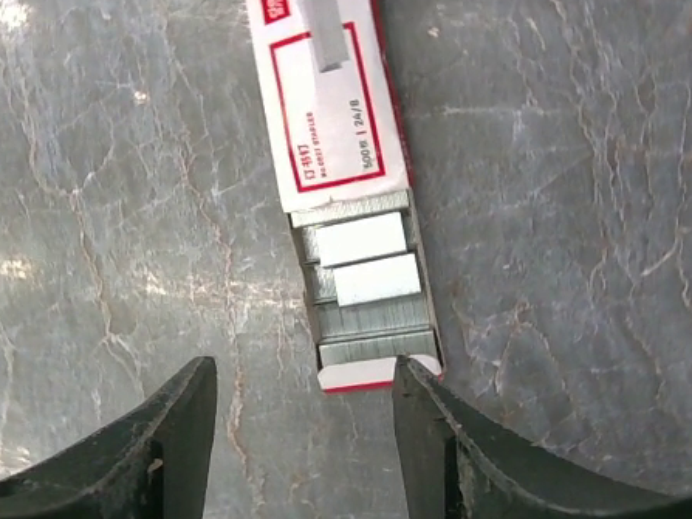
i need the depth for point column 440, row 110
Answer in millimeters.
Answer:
about 185mm
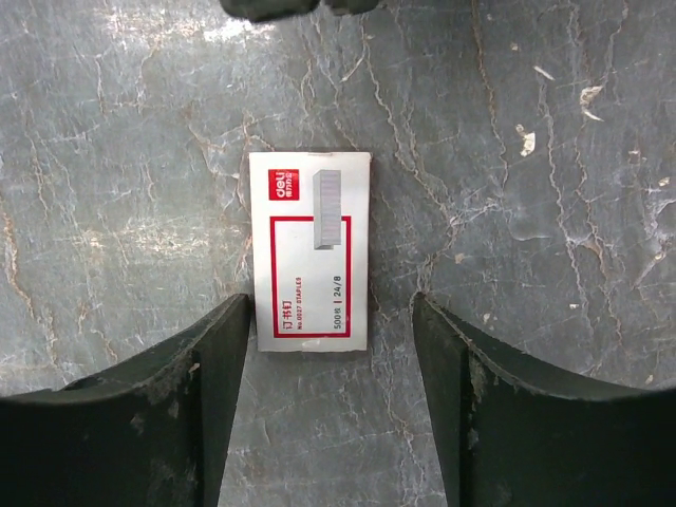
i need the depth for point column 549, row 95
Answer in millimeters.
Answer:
about 139mm
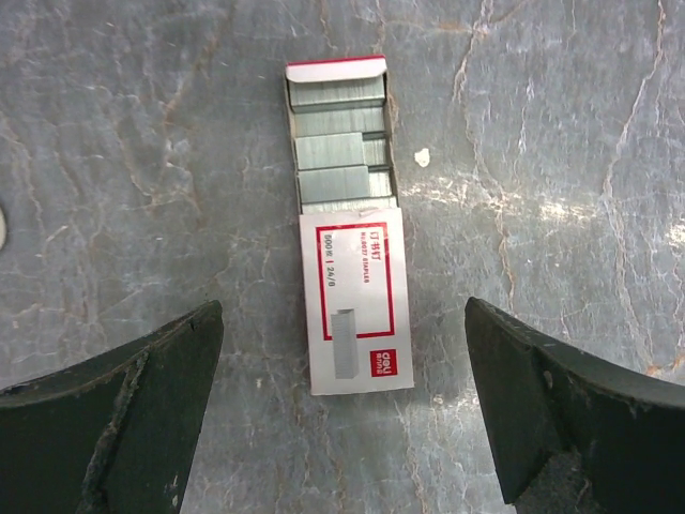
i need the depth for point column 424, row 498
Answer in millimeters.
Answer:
about 172mm
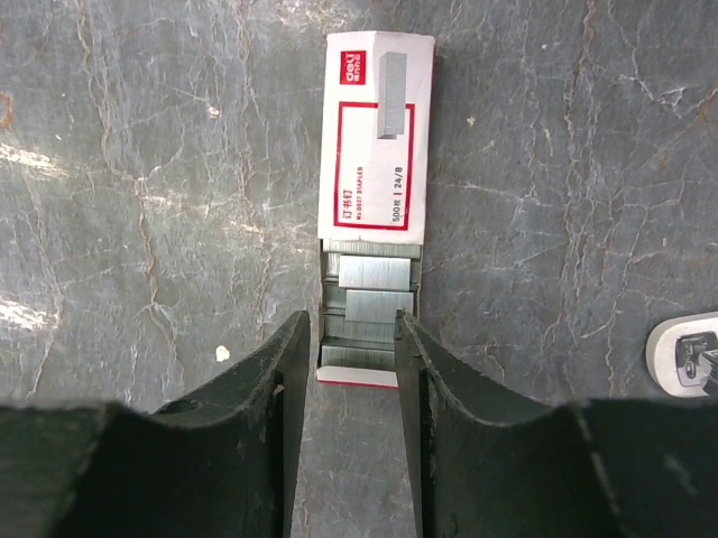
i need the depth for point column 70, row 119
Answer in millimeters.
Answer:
about 174mm
